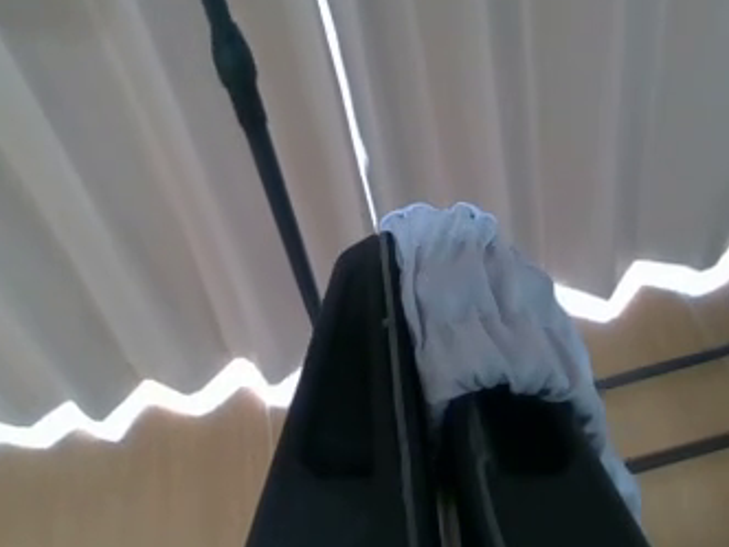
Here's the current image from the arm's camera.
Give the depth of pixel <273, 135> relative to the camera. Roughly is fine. The distance from the camera to pixel <273, 135> comes out to 104 cm.
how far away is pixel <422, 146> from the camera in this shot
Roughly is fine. In camera coordinates, pixel <422, 146> has a depth of 107 cm.
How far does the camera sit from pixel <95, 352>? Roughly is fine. The picture puts pixel <95, 352> at a depth of 128 cm.
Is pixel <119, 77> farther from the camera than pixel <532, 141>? no
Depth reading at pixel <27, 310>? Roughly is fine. Relative to the camera, pixel <27, 310> sits at a depth of 116 cm.
